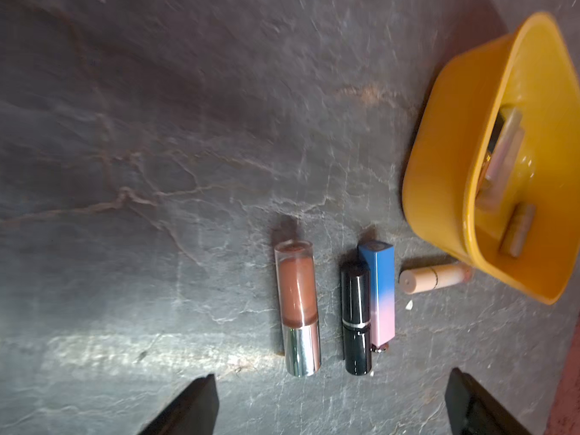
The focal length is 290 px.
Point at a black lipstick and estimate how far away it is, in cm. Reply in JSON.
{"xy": [355, 317], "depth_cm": 19.7}
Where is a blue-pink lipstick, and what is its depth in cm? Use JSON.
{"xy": [380, 291], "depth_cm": 20.5}
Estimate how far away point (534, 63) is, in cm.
22.4
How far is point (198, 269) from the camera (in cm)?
14.8
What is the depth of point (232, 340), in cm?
16.6
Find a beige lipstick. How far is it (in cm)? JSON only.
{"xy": [432, 279], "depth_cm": 24.4}
